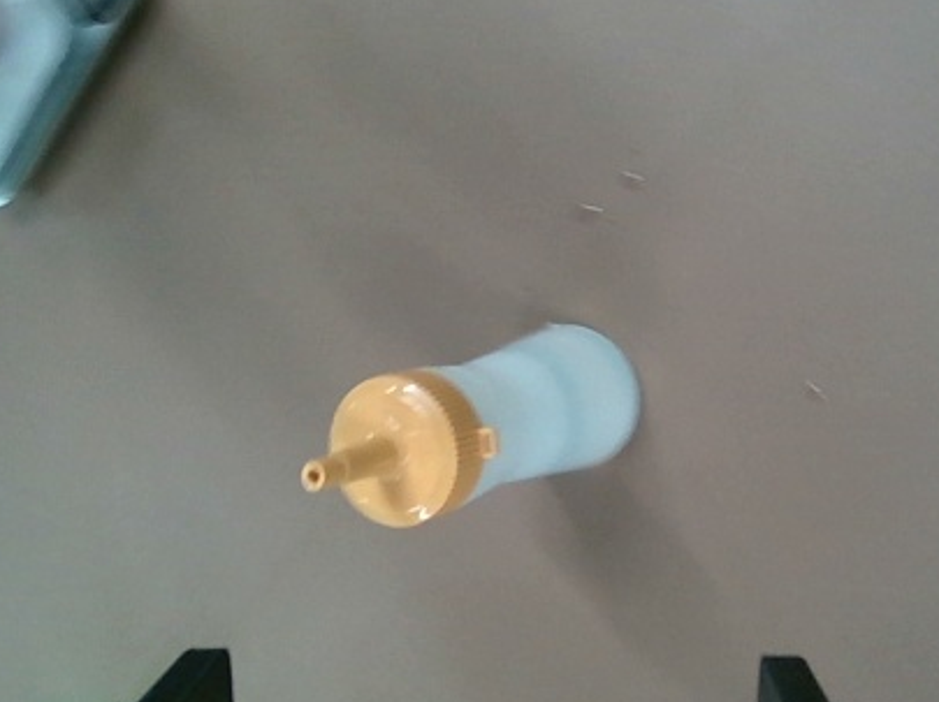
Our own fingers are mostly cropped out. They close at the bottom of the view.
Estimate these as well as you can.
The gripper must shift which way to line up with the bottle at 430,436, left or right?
The bottle at 430,436? left.
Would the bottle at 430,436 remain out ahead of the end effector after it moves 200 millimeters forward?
no
